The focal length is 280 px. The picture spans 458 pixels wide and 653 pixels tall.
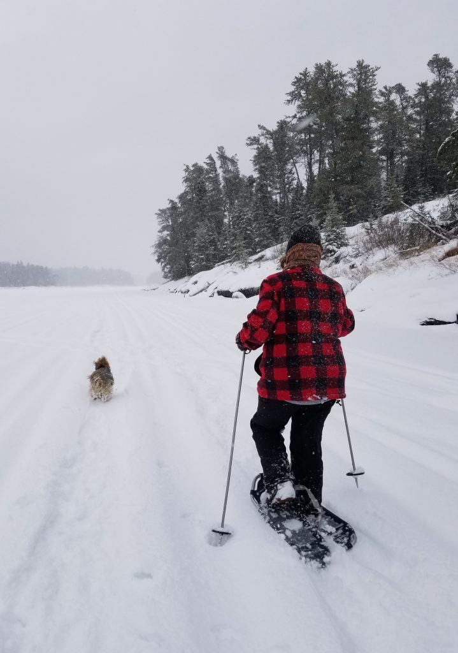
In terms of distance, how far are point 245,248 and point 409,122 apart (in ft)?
60.9

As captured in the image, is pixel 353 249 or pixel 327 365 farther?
pixel 353 249

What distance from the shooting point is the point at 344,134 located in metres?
18.8

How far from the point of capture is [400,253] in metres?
9.33

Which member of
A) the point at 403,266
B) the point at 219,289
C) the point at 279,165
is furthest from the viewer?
the point at 279,165

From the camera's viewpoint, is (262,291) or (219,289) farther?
(219,289)

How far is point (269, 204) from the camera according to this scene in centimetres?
2702

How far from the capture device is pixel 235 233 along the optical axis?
24.1 meters

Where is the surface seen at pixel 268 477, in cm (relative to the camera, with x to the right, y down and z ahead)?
(26, 99, 183)

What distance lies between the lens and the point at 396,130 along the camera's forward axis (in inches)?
965

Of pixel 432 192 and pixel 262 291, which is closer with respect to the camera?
pixel 262 291

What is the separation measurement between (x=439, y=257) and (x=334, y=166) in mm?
15676

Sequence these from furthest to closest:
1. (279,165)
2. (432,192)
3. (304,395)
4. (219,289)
(279,165)
(432,192)
(219,289)
(304,395)

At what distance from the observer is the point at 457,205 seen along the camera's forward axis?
8898 mm

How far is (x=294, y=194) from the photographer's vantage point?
26.1 meters

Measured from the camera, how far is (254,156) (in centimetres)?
3002

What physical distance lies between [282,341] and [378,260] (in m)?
10.3

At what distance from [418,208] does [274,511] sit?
13.8 meters

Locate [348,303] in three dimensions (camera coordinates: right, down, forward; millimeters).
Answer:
(3529, -670, 8273)

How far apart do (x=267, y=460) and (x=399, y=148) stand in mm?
33256

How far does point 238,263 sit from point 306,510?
2227cm

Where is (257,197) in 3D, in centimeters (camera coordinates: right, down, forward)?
(286, -1289, 2791)

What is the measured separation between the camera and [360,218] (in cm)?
1934
